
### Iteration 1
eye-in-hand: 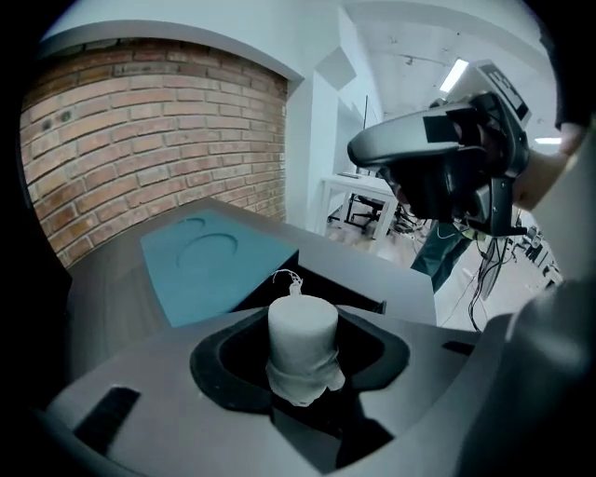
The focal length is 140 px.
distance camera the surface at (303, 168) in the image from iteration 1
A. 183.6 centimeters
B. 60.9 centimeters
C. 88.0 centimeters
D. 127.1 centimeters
C.

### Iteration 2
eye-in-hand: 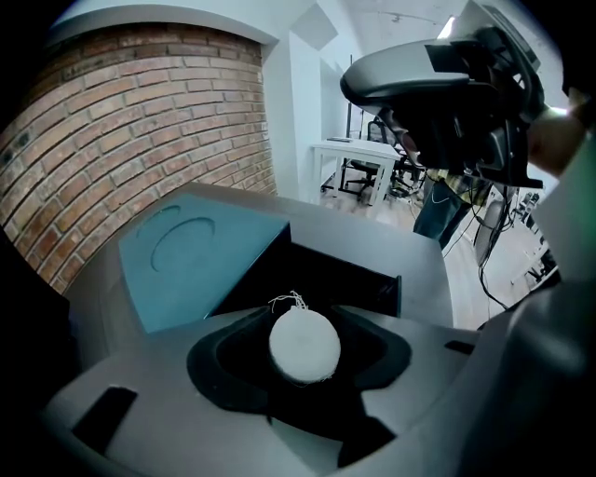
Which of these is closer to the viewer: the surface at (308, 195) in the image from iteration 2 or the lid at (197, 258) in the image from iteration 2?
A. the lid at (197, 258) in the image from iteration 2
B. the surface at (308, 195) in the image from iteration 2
A.
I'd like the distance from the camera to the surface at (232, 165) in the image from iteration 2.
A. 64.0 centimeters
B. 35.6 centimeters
A.
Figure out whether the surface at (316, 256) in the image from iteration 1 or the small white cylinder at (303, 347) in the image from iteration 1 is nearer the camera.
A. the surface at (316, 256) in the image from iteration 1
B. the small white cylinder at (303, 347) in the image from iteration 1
B.
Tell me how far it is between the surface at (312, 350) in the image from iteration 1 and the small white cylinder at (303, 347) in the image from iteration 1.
0.6 centimeters.
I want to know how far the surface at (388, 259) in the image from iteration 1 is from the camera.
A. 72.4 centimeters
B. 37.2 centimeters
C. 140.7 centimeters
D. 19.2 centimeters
C.
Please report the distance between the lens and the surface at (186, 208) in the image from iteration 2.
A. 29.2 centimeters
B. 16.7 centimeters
B.
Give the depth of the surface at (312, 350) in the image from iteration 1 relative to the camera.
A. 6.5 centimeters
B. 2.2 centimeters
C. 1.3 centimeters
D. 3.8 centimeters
A.
